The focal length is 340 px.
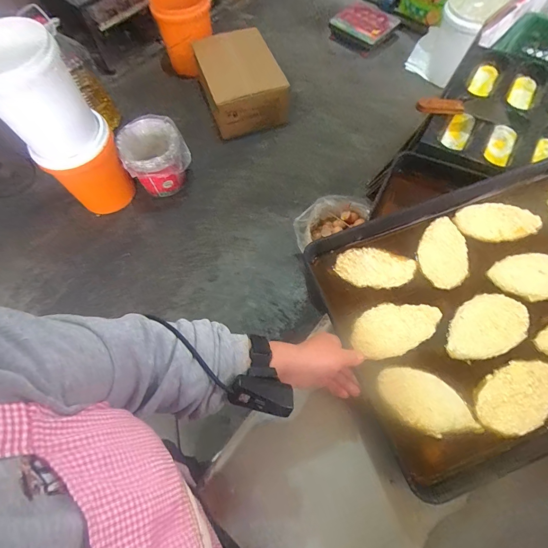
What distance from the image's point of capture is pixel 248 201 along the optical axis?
165.0 centimetres

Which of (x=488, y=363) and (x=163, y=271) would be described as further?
(x=163, y=271)

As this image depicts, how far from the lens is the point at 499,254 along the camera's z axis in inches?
23.28

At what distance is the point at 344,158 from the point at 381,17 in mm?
1150

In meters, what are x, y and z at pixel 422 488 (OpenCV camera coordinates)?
(0.193, 0.278, 0.438)

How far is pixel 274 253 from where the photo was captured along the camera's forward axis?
4.918 ft

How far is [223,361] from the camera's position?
383 mm

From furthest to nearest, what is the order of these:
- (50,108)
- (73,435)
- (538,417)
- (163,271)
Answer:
1. (163,271)
2. (50,108)
3. (538,417)
4. (73,435)

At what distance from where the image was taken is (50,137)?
1.162 m

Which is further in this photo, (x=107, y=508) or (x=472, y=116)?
(x=472, y=116)

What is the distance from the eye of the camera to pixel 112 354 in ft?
1.041

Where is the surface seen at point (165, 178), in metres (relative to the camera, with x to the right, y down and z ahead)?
(-0.483, -0.426, 1.508)

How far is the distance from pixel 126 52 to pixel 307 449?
218.6 centimetres

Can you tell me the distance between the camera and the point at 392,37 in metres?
2.097

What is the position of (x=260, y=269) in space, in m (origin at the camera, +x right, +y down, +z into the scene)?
(-0.057, -0.022, 1.472)

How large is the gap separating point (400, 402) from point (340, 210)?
2.935ft

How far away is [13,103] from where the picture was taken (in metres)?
1.046

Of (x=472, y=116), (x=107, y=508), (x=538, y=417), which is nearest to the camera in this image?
(x=107, y=508)

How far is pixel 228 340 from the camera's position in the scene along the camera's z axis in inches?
15.77

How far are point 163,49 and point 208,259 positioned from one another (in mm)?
1373

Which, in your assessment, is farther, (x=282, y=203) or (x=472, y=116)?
(x=282, y=203)

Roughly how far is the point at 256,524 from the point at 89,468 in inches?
15.35

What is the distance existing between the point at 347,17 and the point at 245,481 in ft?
8.256
